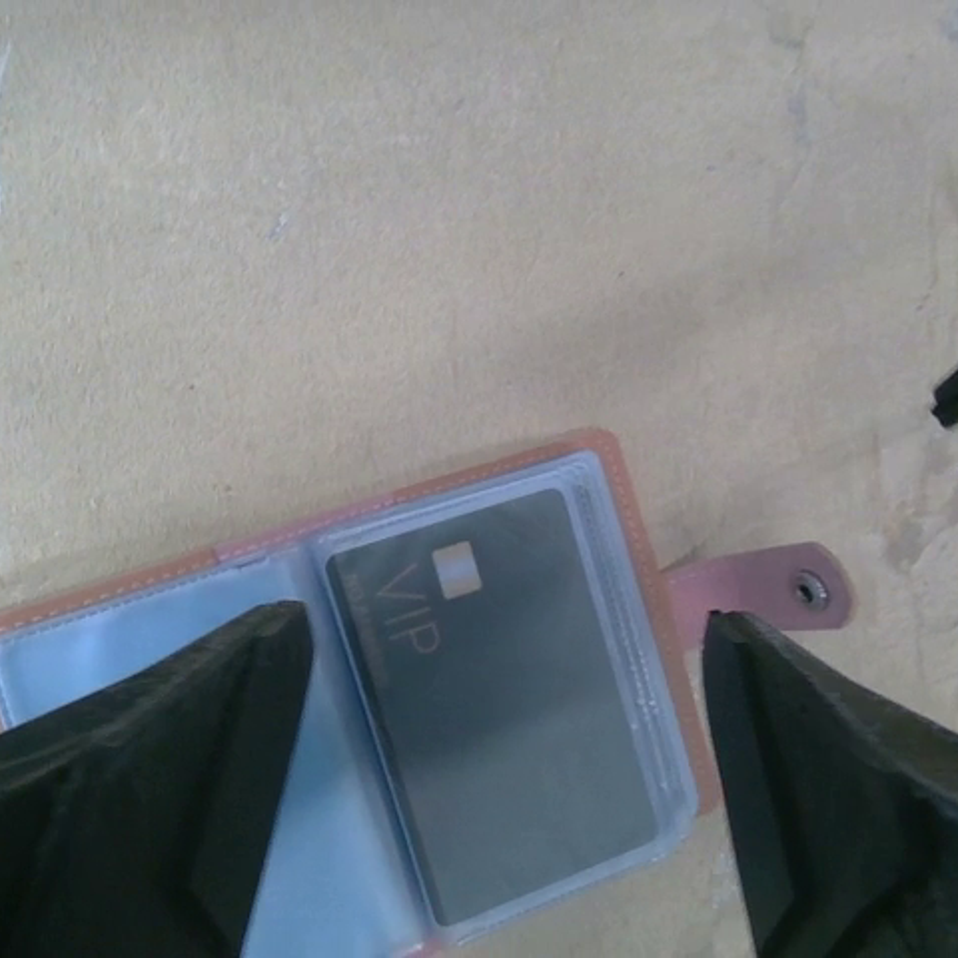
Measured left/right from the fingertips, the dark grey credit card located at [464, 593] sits 1 cm left.
